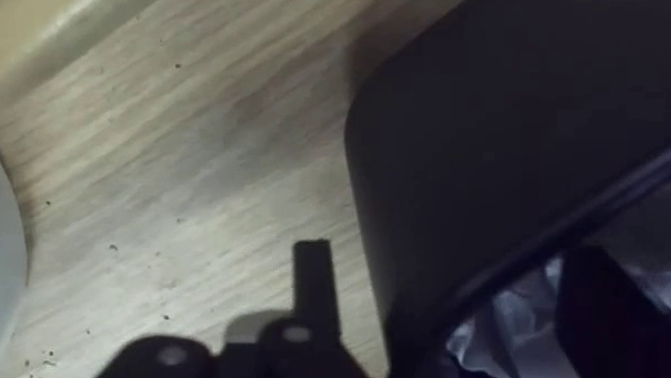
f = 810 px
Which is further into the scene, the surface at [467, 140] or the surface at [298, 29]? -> The surface at [298, 29], it's more distant.
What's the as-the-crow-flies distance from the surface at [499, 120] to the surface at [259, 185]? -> They're about 146 mm apart.
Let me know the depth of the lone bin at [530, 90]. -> The depth is 157 mm.
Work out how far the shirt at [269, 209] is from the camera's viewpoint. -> I don't see any shirt in this image.
